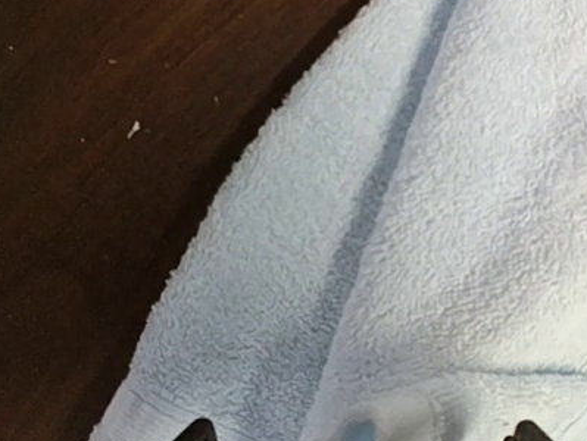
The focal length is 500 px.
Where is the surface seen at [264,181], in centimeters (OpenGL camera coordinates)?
(-0.8, 1.1, -13.8)

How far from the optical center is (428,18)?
13.7 cm

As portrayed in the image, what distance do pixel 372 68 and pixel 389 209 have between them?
0.135 feet

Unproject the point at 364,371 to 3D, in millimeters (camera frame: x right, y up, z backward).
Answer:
(19, -41, -131)

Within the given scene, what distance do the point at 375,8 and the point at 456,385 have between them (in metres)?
0.11

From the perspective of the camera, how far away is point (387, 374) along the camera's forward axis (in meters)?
0.13

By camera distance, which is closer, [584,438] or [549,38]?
[549,38]

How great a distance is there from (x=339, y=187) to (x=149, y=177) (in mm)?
58

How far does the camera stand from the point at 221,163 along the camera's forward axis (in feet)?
0.49

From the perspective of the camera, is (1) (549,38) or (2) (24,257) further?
(2) (24,257)

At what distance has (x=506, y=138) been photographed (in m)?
0.13

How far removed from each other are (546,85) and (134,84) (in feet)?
0.41

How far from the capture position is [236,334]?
0.14 metres

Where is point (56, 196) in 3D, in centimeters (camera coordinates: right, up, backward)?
(-7.7, 0.7, -14.8)

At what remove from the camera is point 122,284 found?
151 millimetres

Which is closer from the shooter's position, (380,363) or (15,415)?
(380,363)

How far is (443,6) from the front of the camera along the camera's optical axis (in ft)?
0.45

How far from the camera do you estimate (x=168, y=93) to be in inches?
5.77

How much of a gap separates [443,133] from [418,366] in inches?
2.60

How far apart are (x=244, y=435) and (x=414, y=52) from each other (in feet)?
0.42

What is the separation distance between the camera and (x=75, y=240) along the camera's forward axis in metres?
0.15
